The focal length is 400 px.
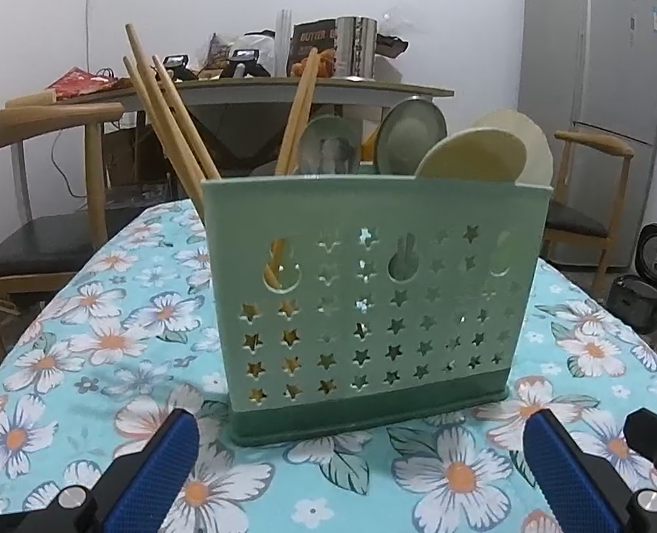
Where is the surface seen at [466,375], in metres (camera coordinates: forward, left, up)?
(0.228, -0.083, -0.066)

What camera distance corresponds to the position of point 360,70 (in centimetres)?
84.7

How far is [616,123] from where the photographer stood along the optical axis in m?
1.51

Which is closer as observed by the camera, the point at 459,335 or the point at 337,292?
the point at 337,292

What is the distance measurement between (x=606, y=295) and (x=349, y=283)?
1774mm

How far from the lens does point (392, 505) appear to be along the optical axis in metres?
0.16

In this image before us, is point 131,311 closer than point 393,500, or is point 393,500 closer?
point 393,500

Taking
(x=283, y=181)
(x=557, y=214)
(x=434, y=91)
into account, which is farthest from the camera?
(x=557, y=214)

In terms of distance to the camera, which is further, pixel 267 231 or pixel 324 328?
pixel 324 328

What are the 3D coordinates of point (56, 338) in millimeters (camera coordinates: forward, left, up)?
(269, 222, -52)

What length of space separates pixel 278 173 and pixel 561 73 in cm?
199.4

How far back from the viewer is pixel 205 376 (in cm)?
25.1

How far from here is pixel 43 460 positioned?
0.541 ft

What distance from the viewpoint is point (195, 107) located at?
172.1 centimetres

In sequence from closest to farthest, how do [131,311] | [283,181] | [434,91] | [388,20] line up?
[283,181], [131,311], [434,91], [388,20]

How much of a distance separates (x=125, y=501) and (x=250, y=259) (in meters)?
0.12

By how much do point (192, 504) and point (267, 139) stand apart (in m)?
1.76

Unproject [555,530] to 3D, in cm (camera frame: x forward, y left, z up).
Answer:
(14.2, -11.0, -12.8)

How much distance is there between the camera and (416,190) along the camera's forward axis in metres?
0.18

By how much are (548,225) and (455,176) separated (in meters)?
1.03

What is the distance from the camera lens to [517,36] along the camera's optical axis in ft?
6.15

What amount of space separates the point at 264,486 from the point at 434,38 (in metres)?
2.26

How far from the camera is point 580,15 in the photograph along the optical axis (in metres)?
1.34
